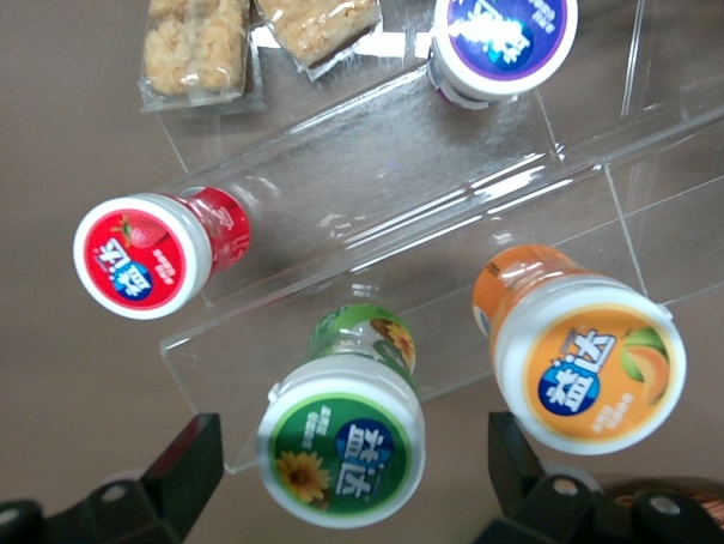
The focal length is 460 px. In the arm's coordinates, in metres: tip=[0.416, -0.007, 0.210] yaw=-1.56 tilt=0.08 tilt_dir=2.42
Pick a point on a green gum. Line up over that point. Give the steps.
Green gum: pixel (344, 445)
Spot straight below the gripper: (359, 418)
Offset right in the picture ≈ -0.003 m
Offset up in the picture ≈ -0.002 m
Picture right, in the arm's axes = (cos(yaw), sin(yaw)) = (cos(-1.56), sin(-1.56)) = (0.011, -1.000)
Picture up, in the arm's axes = (-sin(yaw), cos(yaw)) = (1.000, 0.011)
Move = offset right × picture right + offset up × picture up = -0.003 × (0.011, -1.000) + (-0.002) × (1.000, 0.011) = (-0.002, 0.003) m
Goal = tip + move = (0.416, -0.007) + (-0.002, 0.003) = (0.414, -0.004) m
Distance to move = √((-0.002)² + 0.003²) = 0.004 m
Lined up already (within 0.02 m)? 0.004 < 0.02, so yes
